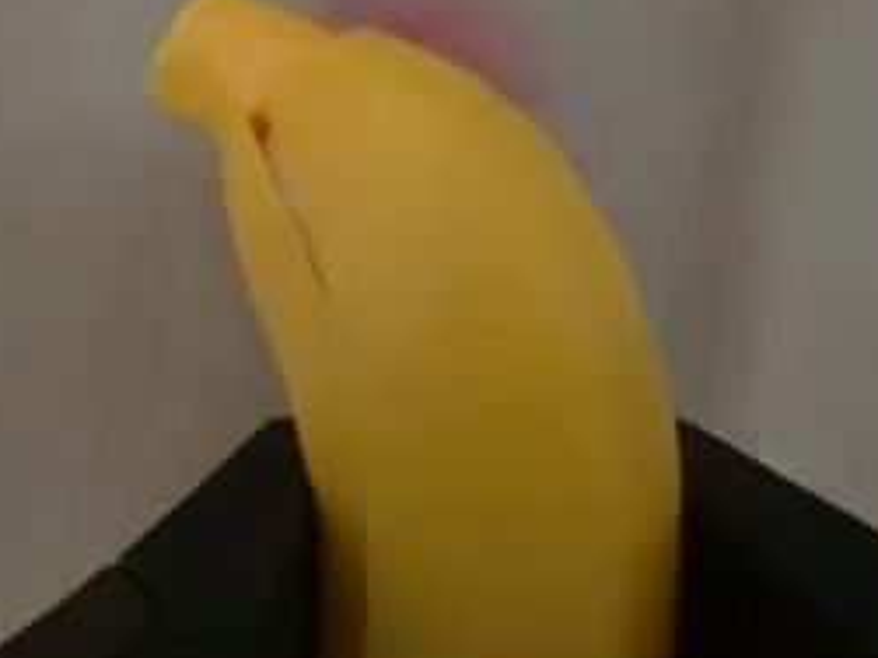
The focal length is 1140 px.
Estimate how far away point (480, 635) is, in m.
0.083
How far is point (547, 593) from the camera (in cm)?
8.3
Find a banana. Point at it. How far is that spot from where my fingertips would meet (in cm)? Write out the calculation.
Where the fingertips would meet: at (480, 486), depth ≈ 11.0 cm
Banana: at (432, 264), depth ≈ 8.4 cm
Ahead = object depth − fingertip depth = 8.4 − 11.0 = -2.6 cm
Right of the fingertips ≈ -0.6 cm
Down from the fingertips ≈ -2.1 cm
Distance = √(ahead² + right² + down²) = √((-2.6)² + (-0.6)² + (-2.1)²) = 3.4 cm
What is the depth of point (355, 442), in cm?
8.4
